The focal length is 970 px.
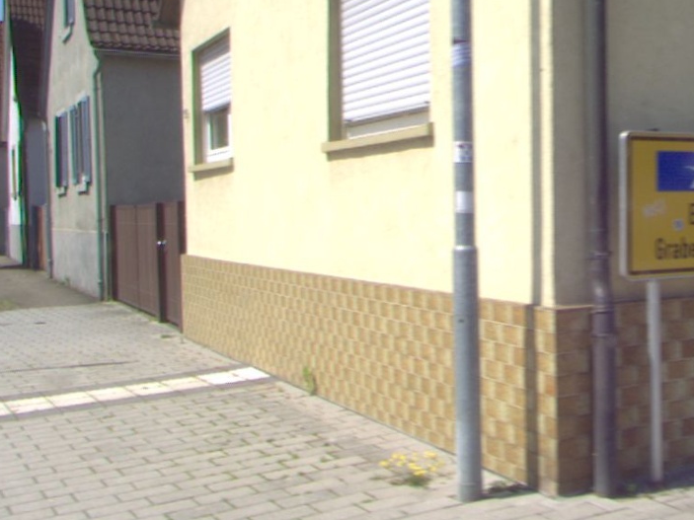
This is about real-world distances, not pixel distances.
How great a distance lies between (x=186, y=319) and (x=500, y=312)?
7508 mm

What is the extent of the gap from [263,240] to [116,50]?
9080mm

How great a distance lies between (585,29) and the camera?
4.69m

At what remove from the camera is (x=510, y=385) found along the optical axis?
5.01 m

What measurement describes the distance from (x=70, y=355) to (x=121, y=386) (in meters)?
2.41

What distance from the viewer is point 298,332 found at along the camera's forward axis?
8.24m

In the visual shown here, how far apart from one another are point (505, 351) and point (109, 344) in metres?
7.47

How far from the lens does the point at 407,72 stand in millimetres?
6456

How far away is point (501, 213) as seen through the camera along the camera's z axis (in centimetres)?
520

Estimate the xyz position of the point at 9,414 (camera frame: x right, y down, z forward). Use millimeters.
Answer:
(-2437, 1098, 7884)

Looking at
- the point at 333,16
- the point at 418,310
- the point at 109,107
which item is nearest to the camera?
the point at 418,310

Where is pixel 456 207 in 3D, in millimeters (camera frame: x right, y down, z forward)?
(638, -292, 5642)

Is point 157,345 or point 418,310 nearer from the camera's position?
point 418,310

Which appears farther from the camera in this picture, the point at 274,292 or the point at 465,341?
the point at 274,292

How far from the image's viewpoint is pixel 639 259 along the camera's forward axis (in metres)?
4.53

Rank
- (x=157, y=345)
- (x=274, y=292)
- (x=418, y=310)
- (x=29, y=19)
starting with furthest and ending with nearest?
(x=29, y=19) > (x=157, y=345) > (x=274, y=292) > (x=418, y=310)

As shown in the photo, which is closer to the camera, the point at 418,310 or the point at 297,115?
the point at 418,310

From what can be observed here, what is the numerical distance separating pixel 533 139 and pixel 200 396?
166 inches

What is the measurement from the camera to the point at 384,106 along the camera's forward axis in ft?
22.4

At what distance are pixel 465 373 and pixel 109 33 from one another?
14079 mm

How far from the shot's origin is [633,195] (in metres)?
4.52

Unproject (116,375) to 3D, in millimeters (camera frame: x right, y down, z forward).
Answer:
(-2030, 1007, 9465)

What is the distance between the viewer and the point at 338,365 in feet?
24.2
